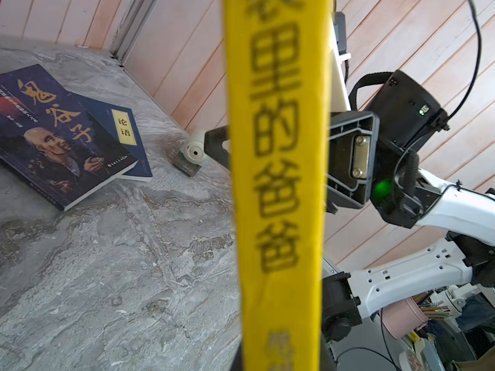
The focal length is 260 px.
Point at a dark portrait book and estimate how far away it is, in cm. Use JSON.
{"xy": [13, 111], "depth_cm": 37.1}
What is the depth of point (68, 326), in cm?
28.6
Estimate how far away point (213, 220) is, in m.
0.553
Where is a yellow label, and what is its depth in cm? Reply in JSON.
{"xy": [294, 148], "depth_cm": 4.6}
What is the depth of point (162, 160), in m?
0.562
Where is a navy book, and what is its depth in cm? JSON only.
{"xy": [113, 117], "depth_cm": 52.2}
